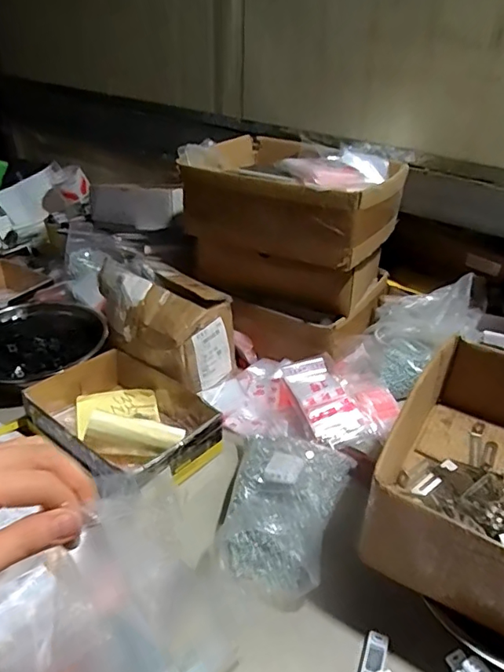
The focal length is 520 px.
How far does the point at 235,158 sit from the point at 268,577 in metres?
0.711

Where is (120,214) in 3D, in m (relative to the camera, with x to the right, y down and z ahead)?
(-0.284, -0.262, 1.120)

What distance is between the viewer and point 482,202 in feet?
2.873

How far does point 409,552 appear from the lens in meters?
0.511

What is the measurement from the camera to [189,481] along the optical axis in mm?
729

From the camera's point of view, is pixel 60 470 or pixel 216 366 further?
pixel 216 366

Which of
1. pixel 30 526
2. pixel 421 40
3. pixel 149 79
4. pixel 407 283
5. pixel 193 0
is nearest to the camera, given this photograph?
pixel 30 526

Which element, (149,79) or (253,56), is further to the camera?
(149,79)

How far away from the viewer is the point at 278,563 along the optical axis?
2.037 feet

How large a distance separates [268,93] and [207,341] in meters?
0.595

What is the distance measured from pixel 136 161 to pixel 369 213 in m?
0.765

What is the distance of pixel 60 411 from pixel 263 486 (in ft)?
1.171

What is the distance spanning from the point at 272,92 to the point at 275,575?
923 millimetres

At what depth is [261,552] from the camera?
627mm

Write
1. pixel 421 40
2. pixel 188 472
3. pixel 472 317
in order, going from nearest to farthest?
1. pixel 188 472
2. pixel 421 40
3. pixel 472 317

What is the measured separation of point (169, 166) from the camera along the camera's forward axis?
49.32 inches

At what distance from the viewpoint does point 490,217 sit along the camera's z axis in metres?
0.883

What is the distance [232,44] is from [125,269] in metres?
0.561

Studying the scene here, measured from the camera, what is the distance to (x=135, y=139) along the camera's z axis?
127.1cm

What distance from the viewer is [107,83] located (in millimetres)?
1481

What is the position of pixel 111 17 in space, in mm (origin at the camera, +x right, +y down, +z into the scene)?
(-349, -788, 1285)

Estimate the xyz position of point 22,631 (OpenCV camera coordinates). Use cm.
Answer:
(-23.0, 29.7, 52.1)
